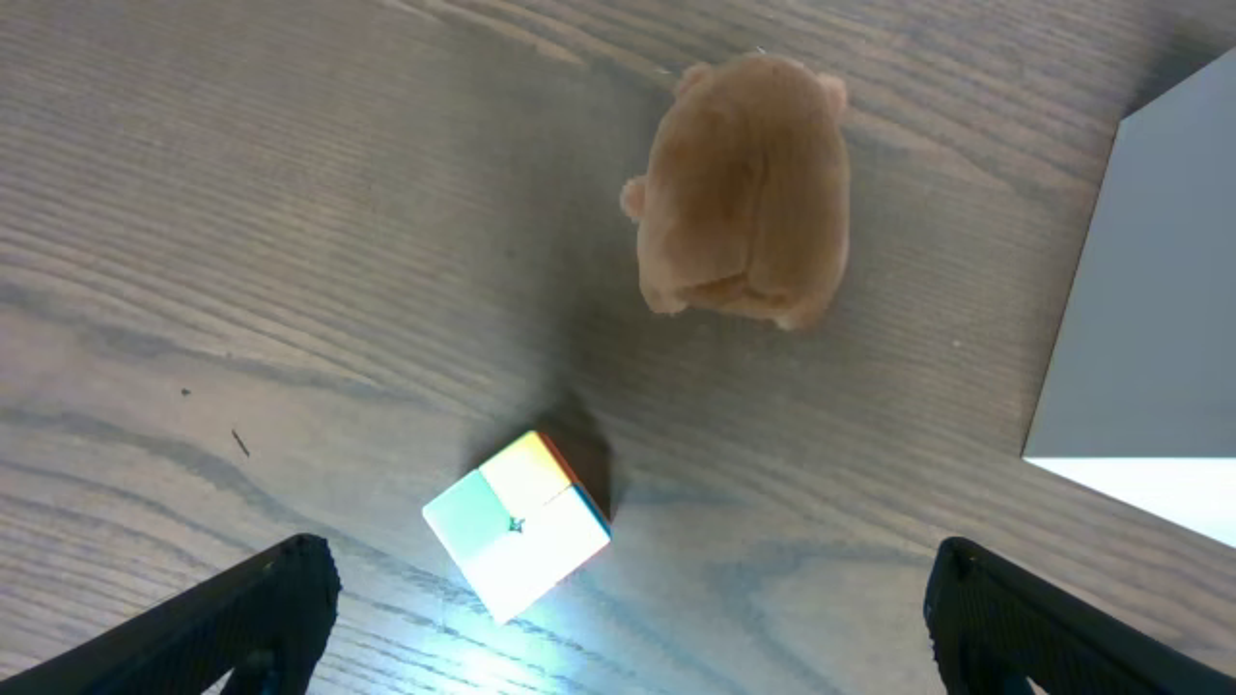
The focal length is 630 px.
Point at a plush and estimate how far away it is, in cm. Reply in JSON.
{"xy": [736, 203], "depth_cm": 22.3}
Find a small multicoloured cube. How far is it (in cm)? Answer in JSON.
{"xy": [516, 520], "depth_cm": 22.3}
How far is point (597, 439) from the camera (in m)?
0.280
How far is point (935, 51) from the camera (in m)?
0.320
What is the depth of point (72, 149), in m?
0.297
